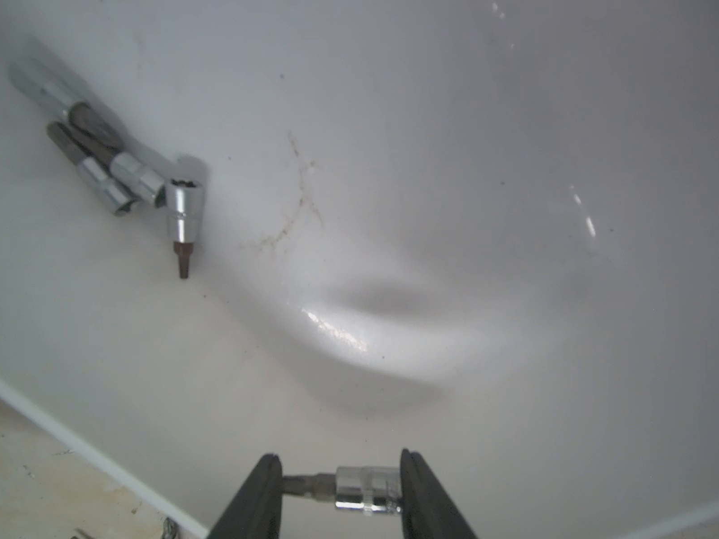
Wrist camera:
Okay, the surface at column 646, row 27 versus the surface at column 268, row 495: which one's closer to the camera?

the surface at column 268, row 495

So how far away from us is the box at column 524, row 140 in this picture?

0.107 m

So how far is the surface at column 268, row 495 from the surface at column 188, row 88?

0.120 m

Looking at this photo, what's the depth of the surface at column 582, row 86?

0.101 m

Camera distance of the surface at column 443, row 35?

0.098 m

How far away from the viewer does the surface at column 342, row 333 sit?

0.137 m

